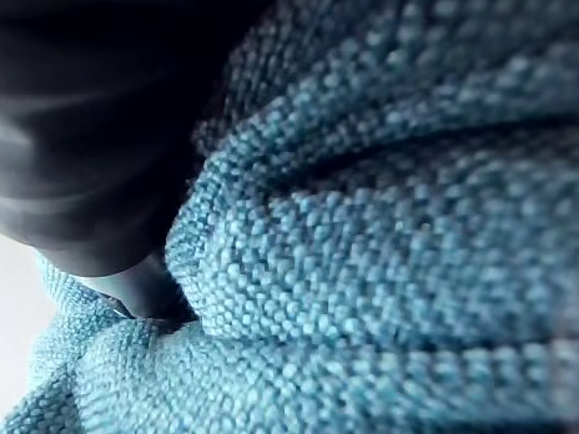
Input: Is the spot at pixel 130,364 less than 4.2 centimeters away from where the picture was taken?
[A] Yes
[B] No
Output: B
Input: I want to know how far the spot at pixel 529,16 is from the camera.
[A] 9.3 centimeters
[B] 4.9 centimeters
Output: B
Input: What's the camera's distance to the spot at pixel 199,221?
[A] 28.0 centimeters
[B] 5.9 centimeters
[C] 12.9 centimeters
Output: B
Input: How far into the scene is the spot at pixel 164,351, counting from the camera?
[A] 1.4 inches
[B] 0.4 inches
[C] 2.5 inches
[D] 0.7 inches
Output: C
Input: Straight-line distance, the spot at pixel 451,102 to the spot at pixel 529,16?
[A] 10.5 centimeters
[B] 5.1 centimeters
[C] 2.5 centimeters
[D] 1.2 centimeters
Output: D
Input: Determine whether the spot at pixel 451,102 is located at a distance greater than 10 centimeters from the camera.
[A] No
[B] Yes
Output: A
